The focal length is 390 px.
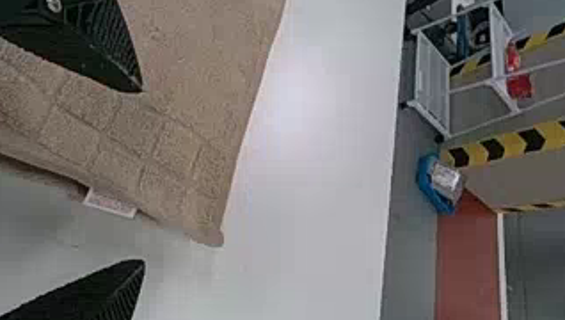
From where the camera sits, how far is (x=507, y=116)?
1.99 m

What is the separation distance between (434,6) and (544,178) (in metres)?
1.45

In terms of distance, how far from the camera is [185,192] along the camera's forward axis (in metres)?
0.25

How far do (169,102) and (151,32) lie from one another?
4.8cm

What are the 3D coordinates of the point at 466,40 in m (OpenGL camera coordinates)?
(1.214, 0.791, -2.540)

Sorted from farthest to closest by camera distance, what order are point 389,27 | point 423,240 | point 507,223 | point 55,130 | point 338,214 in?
1. point 507,223
2. point 423,240
3. point 389,27
4. point 338,214
5. point 55,130

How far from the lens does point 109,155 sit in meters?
0.22

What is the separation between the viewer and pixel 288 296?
294 millimetres

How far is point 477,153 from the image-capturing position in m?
2.13

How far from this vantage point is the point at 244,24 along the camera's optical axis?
1.065 ft

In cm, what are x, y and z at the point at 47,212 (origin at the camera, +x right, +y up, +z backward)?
(-12.6, -2.8, -20.7)

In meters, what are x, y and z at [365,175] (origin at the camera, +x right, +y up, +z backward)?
(0.084, -0.016, -0.393)

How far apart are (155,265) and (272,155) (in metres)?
0.13

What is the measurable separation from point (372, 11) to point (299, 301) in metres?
0.37

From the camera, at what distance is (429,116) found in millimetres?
2143

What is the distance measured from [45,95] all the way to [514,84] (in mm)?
2157

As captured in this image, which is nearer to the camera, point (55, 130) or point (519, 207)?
point (55, 130)

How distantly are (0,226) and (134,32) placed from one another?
136 millimetres

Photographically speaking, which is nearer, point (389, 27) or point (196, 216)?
point (196, 216)

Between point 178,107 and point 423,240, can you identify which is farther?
point 423,240

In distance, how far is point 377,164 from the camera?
1.347ft

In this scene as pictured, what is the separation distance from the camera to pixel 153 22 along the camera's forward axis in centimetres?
26.3

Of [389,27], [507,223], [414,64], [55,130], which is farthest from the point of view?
[507,223]
